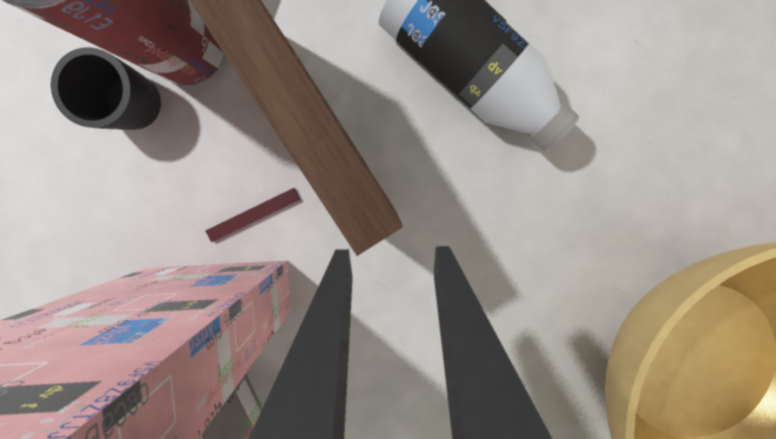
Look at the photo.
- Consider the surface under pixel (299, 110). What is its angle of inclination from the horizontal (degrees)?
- ~0 degrees.
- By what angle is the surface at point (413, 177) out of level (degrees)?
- ~0 degrees.
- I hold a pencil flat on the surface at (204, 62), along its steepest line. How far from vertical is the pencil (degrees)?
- ~0 degrees.
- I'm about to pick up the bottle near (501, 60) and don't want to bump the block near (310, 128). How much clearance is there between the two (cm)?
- ~5.4 centimetres.
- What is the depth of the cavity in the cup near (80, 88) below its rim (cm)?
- ~3.9 centimetres.
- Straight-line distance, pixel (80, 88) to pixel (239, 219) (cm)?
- ~12.7 centimetres.
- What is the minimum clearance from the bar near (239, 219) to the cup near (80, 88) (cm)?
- ~8.2 centimetres.
